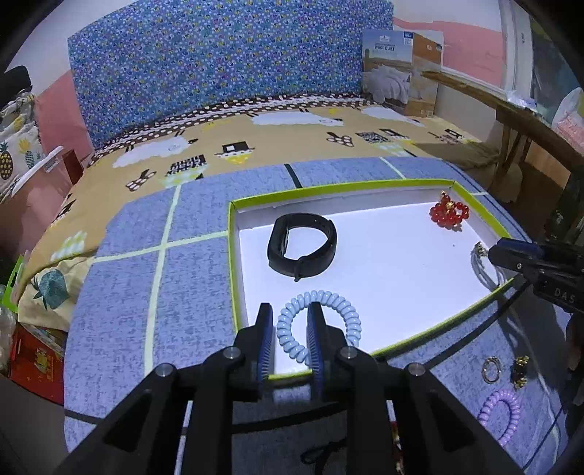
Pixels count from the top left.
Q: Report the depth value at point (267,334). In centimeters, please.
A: Roughly 10.0 cm
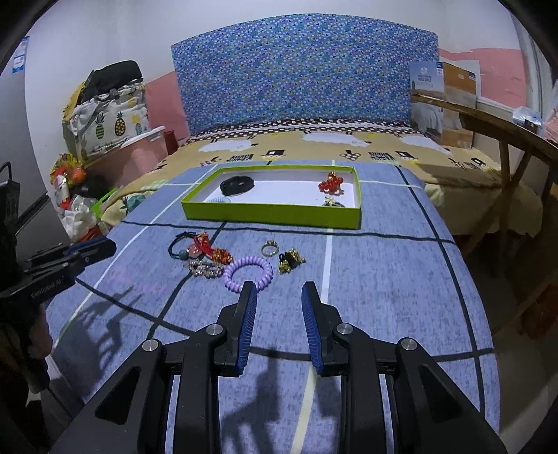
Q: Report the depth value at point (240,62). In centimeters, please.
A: Roughly 110.4 cm
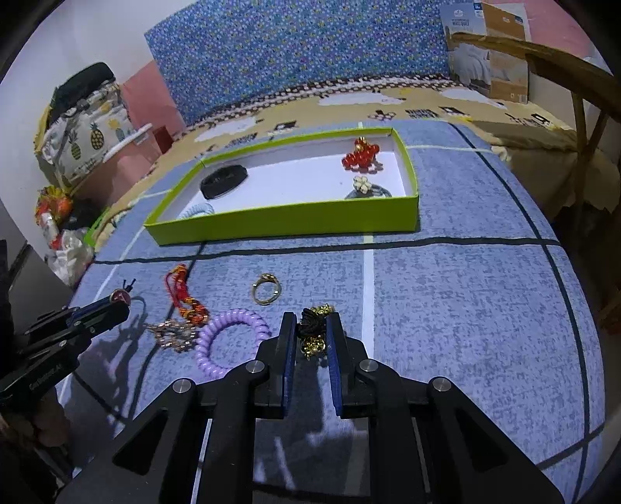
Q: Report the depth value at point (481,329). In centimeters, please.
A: Roughly 10.8 cm
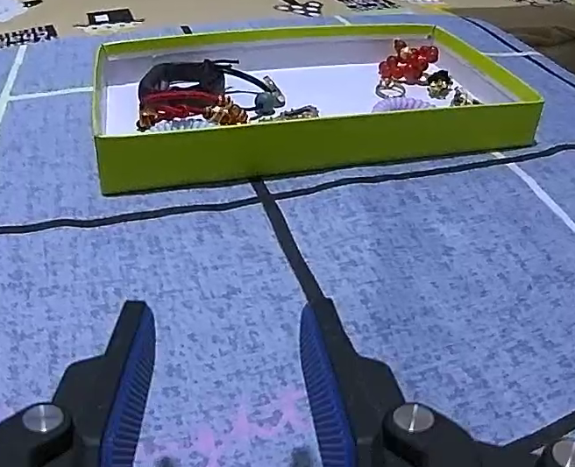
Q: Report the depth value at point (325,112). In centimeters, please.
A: Roughly 34.9 cm
